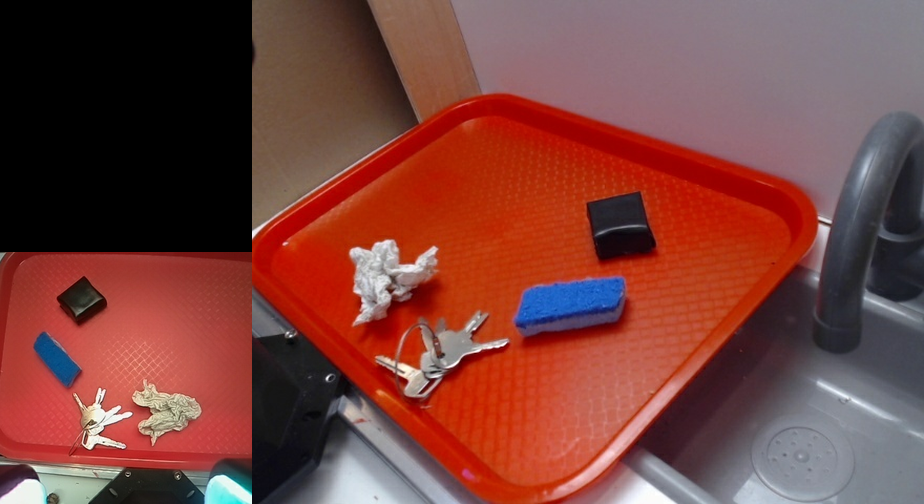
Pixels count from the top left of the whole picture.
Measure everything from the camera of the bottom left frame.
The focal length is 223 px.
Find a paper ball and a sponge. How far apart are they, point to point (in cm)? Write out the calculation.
Paper ball: pixel (167, 412), depth ≈ 25.8 cm
Sponge: pixel (57, 358), depth ≈ 26.9 cm
Difference across the image ≈ 14.7 cm
Depth difference = 26.9 - 25.8 = 1.1 cm
Straight-line distance = √(difference across the image² + depth difference²) = √(14.7² + 1.1²) = 14.7 cm
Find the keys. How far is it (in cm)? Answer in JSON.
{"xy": [97, 422], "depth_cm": 27.6}
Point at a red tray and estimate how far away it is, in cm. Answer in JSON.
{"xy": [236, 316], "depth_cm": 29.0}
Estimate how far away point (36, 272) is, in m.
0.305
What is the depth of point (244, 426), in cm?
27.8
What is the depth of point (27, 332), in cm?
29.7
